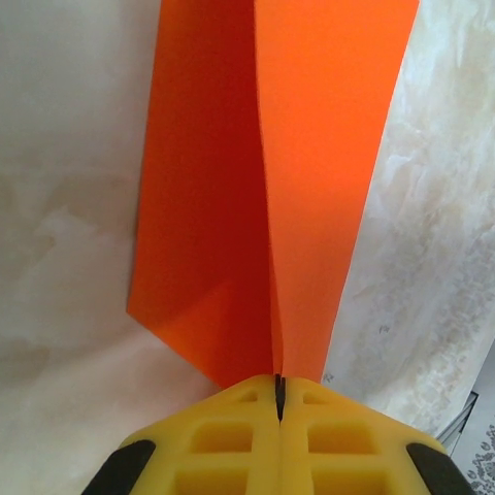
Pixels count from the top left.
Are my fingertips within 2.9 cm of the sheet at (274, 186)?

No.

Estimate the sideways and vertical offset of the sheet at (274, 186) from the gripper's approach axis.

Left by 0.2 cm, up by 4.0 cm.

